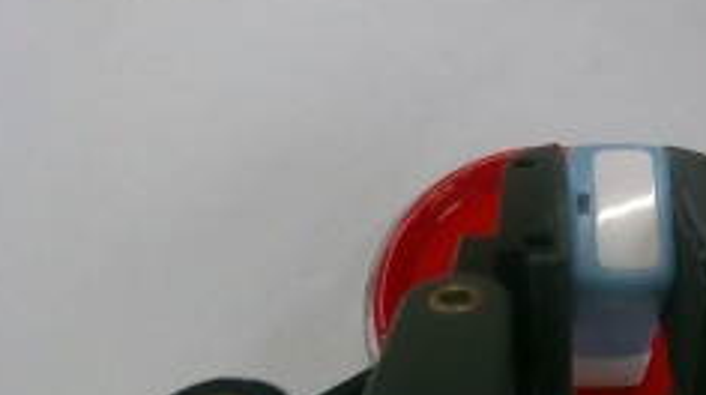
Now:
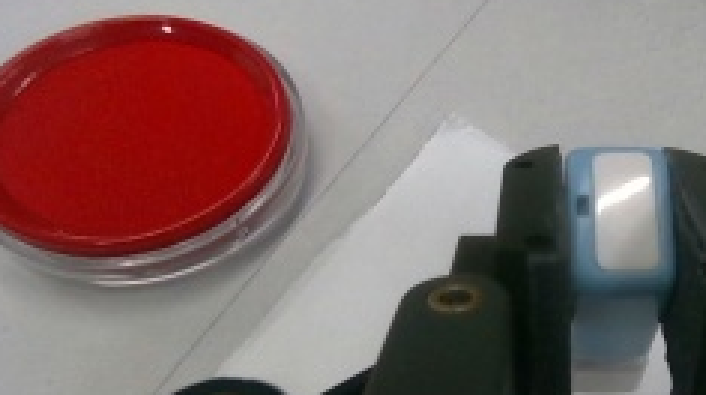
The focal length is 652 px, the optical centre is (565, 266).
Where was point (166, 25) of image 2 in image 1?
hidden
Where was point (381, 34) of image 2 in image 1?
out of view
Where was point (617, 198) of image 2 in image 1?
moved
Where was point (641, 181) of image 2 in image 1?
moved
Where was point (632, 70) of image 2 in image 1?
out of view
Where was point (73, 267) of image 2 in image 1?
out of view
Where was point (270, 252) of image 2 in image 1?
out of view
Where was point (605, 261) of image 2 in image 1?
moved
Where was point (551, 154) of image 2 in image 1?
on the gripper
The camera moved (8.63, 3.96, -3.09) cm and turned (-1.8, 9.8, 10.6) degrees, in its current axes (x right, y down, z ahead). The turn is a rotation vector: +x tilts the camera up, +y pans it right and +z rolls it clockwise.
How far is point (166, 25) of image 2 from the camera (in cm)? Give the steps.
In image 1: hidden, so can't triangulate
Depth by eye ≈ 17.8 cm
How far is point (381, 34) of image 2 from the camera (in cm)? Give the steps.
In image 1: out of view, so can't triangulate
Depth by eye ≈ 20.8 cm
